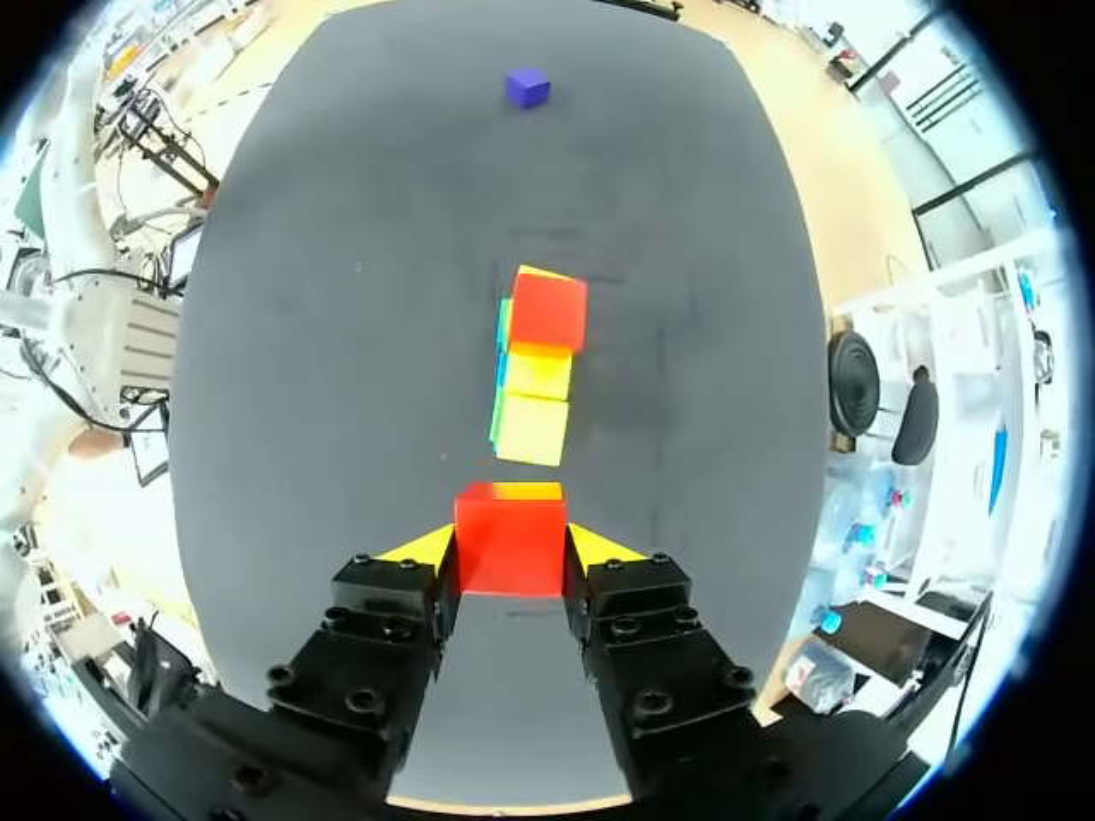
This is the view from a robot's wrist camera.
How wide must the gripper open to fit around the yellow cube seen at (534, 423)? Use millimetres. 30 millimeters.
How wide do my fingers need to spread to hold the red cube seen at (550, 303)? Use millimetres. 29 millimeters.
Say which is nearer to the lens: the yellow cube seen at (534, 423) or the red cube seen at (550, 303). The red cube.
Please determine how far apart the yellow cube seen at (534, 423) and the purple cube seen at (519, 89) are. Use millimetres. 318 millimeters.
